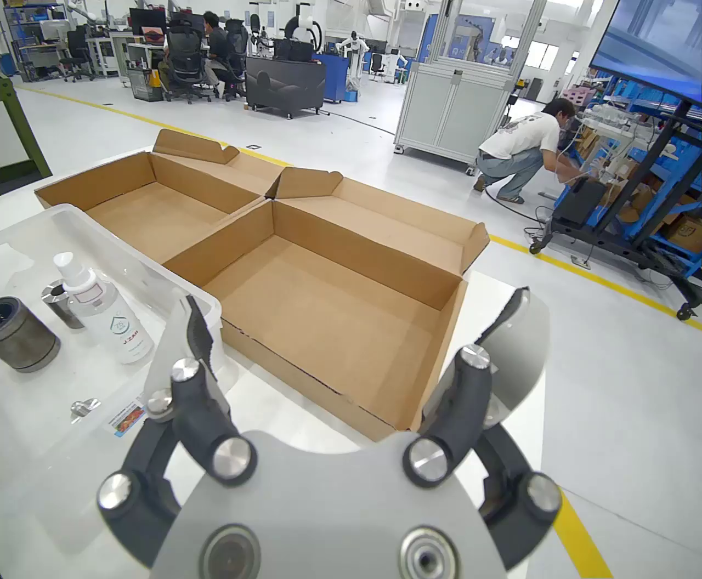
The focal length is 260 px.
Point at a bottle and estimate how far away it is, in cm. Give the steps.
Pixel: (98, 304)
Edges: (81, 321), (118, 290)
Span in the image = sqrt((118 - 81)^2 + (321 - 290)^2) = 48 px
True span ≈ 4.0 cm
Distance from the camera = focal length * true span / span in the image = 260 * 4.0 / 48 = 21.7 cm
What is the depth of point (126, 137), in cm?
238.8
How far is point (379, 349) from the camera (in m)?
0.329
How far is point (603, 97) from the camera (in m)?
2.806
